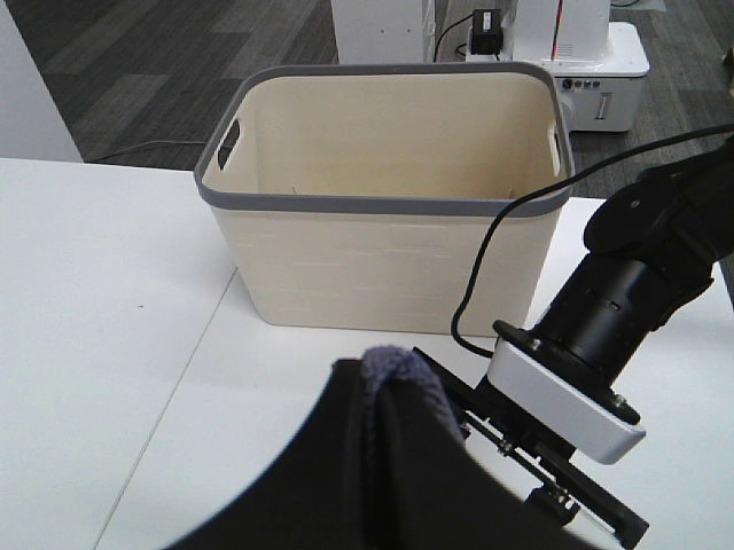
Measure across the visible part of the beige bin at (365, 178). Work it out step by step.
Real size: about 30.5 cm
Opposite edges: (381, 66), (386, 329)
Size in the image = sqrt((386 - 381)^2 + (329 - 66)^2) = 263 px
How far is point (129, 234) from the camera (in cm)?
81.2
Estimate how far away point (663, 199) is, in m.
0.355
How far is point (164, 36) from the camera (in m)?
2.962
